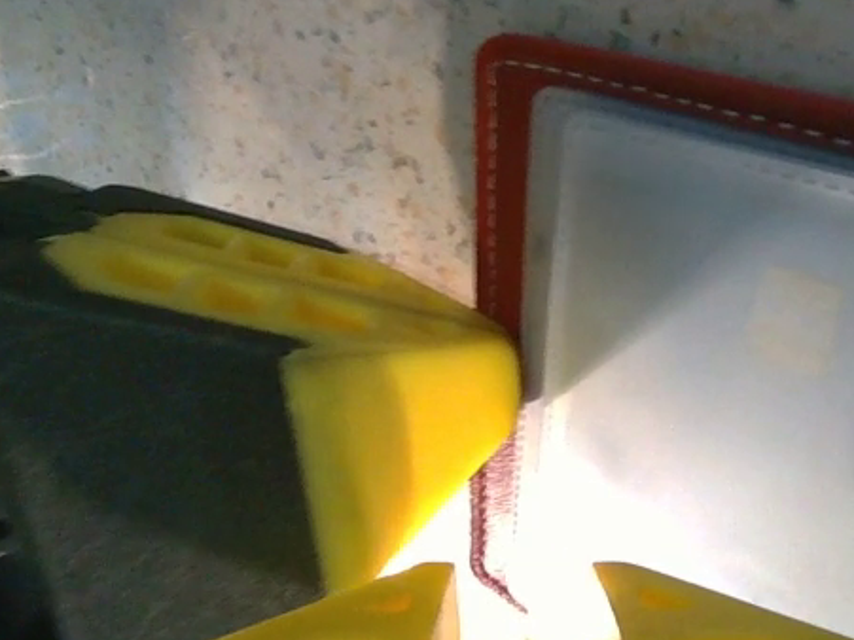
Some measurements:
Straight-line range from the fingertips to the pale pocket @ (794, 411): 4.1 centimetres.
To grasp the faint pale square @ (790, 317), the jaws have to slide right.
